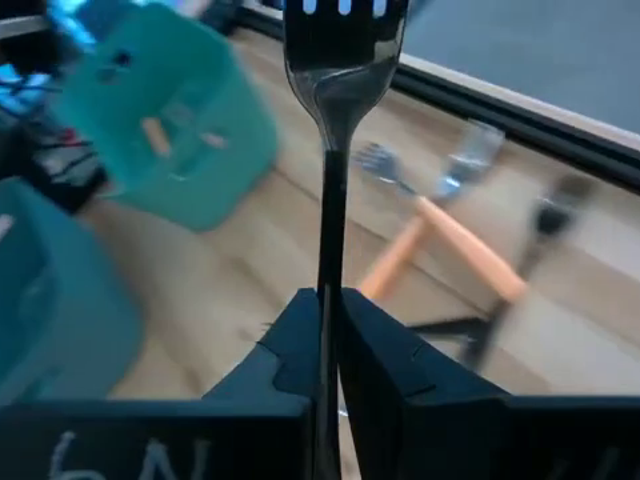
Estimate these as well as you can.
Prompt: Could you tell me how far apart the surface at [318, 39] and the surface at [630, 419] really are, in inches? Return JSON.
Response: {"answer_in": 3.1}

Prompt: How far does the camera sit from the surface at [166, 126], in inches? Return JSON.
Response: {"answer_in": 23.1}

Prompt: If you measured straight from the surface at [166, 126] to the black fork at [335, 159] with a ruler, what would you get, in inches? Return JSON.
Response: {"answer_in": 21.9}

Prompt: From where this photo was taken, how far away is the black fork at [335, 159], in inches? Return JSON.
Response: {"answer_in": 3.6}

